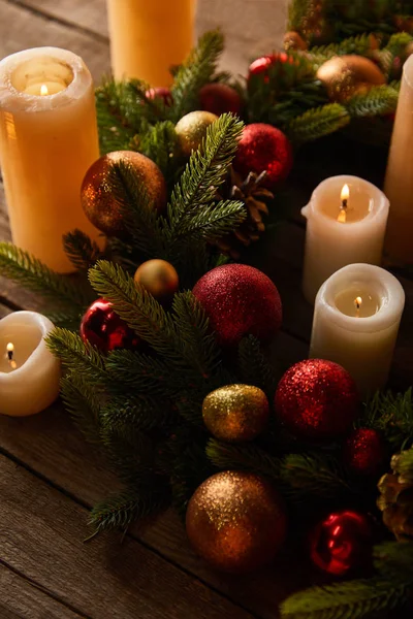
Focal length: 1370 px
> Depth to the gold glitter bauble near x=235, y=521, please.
Close to 801 mm.
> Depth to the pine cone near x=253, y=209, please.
Close to 955 mm.
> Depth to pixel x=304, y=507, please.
Close to 844 mm.
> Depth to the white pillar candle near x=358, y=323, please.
Close to 858 mm.
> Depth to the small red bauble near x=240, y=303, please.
Close to 866 mm.
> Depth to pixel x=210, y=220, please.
Close to 899 mm.
